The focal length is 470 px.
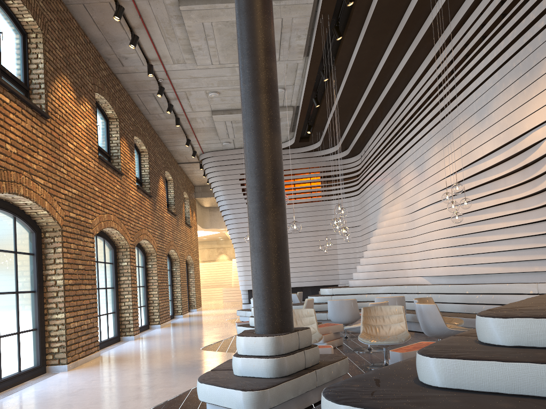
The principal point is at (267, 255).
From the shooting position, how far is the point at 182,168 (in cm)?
1972

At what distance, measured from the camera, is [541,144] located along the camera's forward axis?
18.9 ft

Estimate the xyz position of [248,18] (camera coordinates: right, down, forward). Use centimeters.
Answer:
(-18, -226, 449)

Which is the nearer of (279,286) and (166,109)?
(279,286)

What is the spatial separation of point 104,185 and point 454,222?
6686 millimetres

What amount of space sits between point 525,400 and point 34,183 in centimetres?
644

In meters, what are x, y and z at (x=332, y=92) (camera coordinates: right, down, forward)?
(1.68, -4.21, 12.14)

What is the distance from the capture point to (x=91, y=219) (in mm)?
8752

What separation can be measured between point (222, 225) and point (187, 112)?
1695 centimetres

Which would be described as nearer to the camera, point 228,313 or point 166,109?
point 166,109

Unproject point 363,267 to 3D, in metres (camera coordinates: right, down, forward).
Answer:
(2.43, 0.30, 11.87)

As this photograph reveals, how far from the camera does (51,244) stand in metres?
7.34

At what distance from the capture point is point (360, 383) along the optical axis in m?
2.84

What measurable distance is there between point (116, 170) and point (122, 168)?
2.11 ft

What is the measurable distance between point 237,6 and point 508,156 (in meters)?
4.26

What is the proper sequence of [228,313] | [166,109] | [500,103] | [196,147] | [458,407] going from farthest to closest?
[228,313], [196,147], [166,109], [500,103], [458,407]

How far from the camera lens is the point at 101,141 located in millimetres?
10441

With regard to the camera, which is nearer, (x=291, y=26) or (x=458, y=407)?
(x=458, y=407)

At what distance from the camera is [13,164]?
19.7 ft

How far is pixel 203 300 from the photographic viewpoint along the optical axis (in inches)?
1397

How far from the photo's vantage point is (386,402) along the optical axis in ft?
7.80

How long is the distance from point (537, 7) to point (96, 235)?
840 cm

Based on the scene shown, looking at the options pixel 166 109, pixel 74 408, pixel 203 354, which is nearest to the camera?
pixel 74 408
